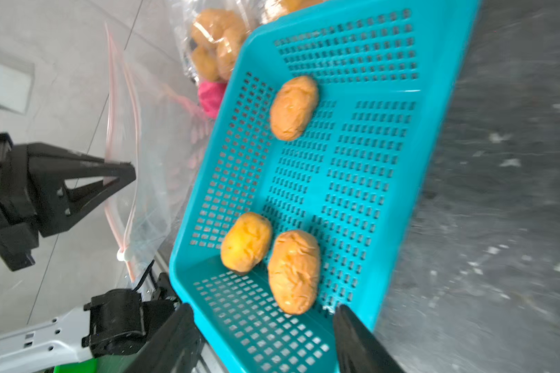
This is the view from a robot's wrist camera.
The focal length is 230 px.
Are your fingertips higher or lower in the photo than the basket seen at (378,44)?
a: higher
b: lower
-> b
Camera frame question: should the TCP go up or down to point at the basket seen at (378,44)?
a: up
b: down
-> a
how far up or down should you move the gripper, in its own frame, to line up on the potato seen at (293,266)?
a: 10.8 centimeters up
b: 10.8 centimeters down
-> b
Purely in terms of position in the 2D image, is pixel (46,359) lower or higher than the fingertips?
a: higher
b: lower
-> b
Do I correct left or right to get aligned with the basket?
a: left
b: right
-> b
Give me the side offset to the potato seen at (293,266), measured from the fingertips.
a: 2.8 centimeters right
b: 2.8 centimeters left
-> a
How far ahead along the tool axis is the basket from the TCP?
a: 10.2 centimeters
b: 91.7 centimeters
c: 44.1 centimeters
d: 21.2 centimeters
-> d
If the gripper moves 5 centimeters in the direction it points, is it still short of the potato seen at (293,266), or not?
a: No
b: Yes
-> b
